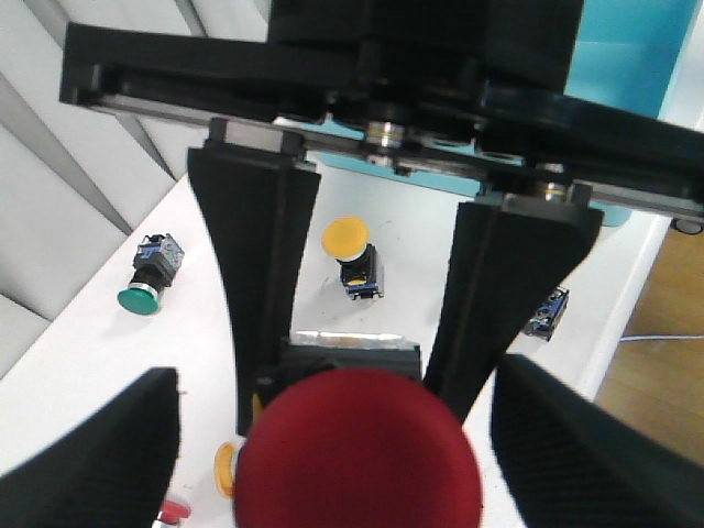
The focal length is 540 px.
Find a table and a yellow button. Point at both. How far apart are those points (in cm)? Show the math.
Table: at (89, 364), depth ≈ 50.4 cm
Yellow button: at (347, 238), depth ≈ 41.1 cm
Gap across the image ≈ 26.7 cm
Depth gap = 50.4 - 41.1 = 9.3 cm
Total distance = sqrt(gap across the image^2 + depth gap^2) = sqrt(26.7^2 + 9.3^2) = 28.3 cm
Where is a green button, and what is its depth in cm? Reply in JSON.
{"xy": [144, 288], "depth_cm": 49.3}
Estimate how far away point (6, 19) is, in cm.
41.3
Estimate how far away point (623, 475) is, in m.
0.067
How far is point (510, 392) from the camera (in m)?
0.104
